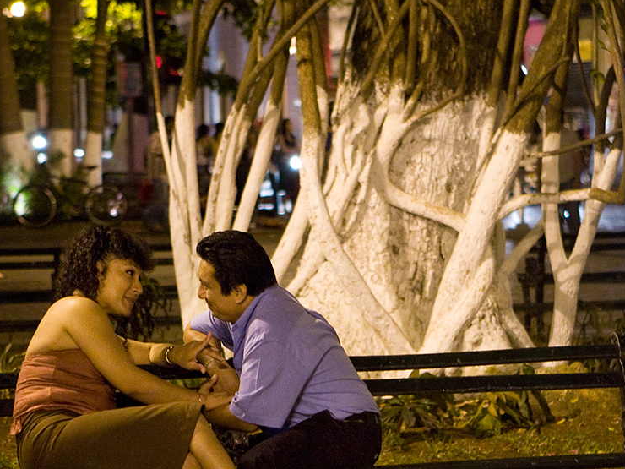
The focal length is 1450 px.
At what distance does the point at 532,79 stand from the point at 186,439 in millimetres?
3623

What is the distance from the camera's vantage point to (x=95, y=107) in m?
28.3

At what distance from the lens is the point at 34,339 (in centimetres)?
470

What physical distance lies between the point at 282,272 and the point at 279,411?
11.5 ft

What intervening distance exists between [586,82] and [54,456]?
424 centimetres

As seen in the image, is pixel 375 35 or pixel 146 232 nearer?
pixel 375 35

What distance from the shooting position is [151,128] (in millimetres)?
32422

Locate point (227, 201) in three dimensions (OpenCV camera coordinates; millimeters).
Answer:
(-460, -178, 7951)

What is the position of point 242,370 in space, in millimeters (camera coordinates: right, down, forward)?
(-222, 433, 4633)

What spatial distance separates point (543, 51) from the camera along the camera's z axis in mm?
7438

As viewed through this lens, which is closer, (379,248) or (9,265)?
(379,248)

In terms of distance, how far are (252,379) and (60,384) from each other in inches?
23.9

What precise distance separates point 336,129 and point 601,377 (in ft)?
10.7

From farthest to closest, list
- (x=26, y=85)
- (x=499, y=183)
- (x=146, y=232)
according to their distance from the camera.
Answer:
(x=26, y=85), (x=146, y=232), (x=499, y=183)

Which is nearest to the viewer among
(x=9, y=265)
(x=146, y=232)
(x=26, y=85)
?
(x=9, y=265)

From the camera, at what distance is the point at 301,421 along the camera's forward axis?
467cm

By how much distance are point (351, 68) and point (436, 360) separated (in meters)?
3.43

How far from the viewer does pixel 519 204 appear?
7609 mm

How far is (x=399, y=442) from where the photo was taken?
7.24m

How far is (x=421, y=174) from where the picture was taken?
8175mm

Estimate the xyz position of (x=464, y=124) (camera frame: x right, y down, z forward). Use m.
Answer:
(0.86, -0.62, 8.23)

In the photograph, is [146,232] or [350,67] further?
[146,232]

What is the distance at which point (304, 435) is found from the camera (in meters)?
4.64
